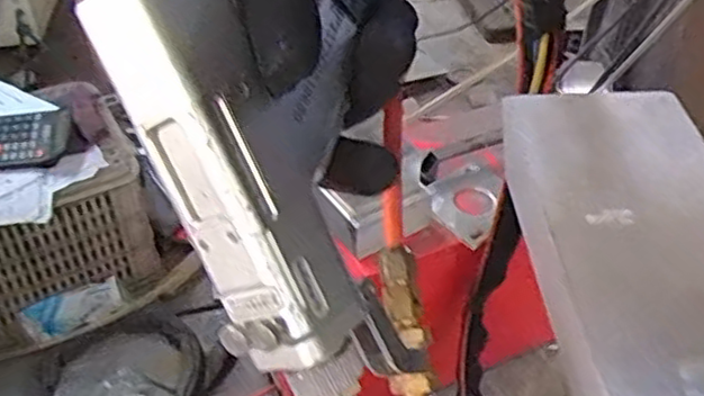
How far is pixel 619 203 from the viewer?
1.796 ft

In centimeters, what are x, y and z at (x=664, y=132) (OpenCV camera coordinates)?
(25.1, -5.3, 60.2)

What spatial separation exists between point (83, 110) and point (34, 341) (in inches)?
16.92

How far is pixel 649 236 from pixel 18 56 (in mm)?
2050

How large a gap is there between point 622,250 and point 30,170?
1069mm

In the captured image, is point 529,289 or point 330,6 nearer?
point 330,6

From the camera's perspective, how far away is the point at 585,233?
52.6 cm

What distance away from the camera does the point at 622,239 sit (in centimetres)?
52.2

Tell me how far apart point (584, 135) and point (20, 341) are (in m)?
1.07

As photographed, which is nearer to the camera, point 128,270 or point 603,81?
point 603,81

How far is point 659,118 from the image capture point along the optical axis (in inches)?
24.21

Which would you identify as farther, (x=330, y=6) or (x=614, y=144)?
(x=614, y=144)

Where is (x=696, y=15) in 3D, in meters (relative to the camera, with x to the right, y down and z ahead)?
(0.554, -0.294, 1.204)

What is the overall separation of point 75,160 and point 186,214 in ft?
3.77

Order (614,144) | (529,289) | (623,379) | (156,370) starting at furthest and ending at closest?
(156,370)
(529,289)
(614,144)
(623,379)

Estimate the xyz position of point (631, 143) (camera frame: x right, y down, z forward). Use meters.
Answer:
(0.223, -0.044, 0.597)

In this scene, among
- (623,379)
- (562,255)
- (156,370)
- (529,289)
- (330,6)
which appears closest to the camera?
(330,6)

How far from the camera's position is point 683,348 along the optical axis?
17.68 inches

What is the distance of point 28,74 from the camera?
2133 mm

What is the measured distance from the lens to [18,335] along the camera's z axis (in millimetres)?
1309

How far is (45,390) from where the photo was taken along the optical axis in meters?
1.26

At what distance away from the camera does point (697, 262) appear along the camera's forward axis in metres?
0.51

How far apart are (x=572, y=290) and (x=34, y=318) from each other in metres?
1.11
